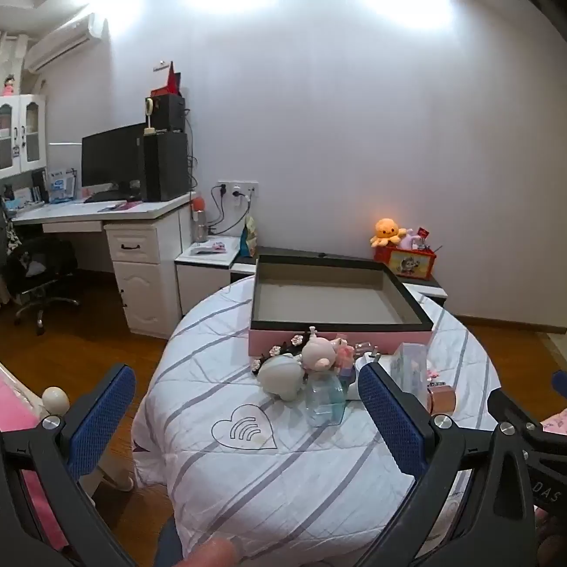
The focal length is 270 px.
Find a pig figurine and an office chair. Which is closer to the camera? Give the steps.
Pig figurine: pixel (316, 353), depth ≈ 29.2 cm
Office chair: pixel (37, 271), depth ≈ 132.4 cm
Depths: 29.2 < 132.4
Answer: pig figurine
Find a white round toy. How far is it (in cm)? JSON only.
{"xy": [281, 375], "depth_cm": 27.3}
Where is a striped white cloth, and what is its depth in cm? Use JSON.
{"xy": [251, 480], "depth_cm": 20.7}
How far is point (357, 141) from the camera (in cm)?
123.4
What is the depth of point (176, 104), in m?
1.15
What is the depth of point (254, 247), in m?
1.51
